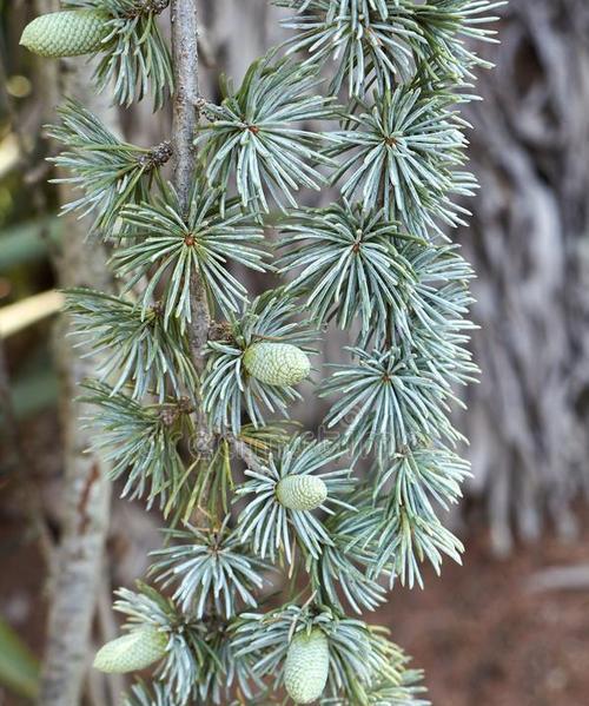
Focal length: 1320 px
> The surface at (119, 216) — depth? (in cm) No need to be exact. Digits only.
57
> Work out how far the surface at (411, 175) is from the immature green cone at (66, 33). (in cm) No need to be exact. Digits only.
16
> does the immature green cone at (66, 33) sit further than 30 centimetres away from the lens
yes
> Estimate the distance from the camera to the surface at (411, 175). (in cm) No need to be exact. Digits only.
57
